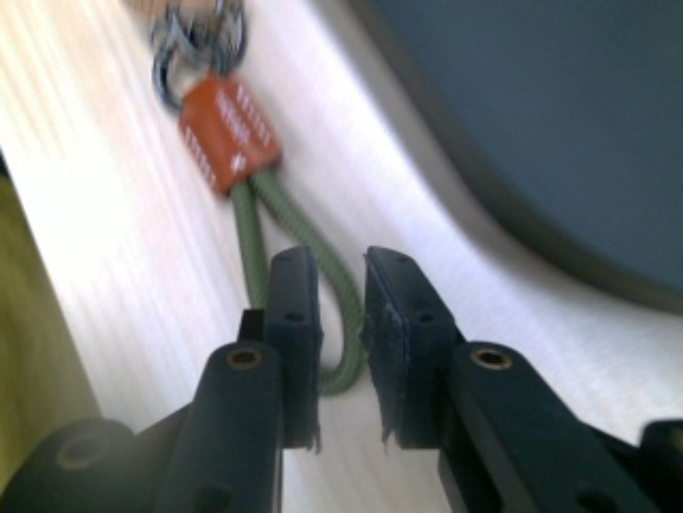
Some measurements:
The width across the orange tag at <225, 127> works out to 2.5 centimeters.
